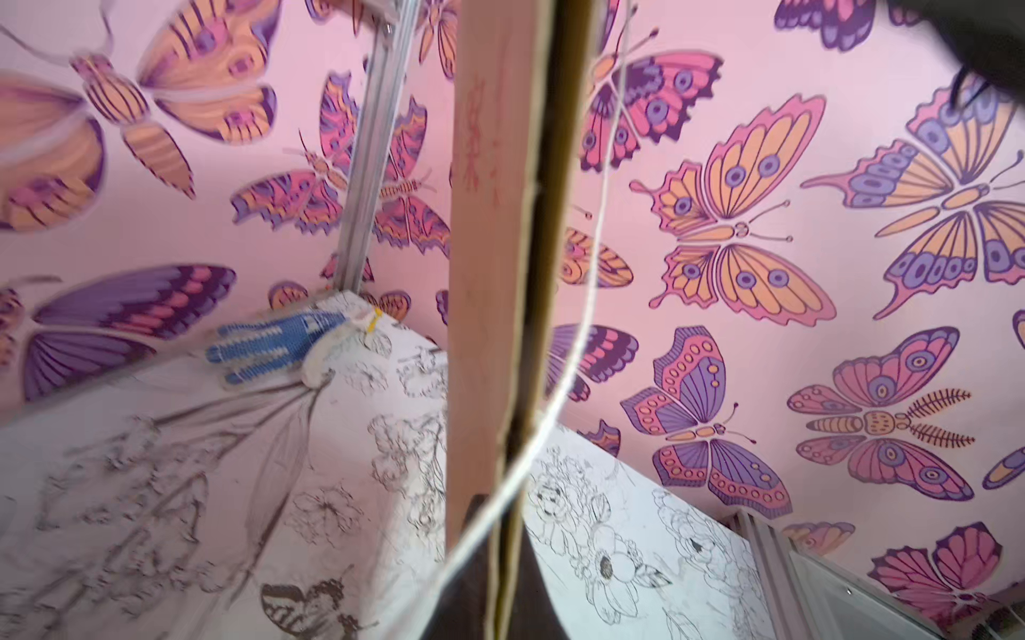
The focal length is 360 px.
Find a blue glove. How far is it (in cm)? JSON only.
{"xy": [261, 348], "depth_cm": 43.3}
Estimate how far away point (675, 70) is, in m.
0.408
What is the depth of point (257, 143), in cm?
41.8
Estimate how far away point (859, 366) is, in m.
0.427
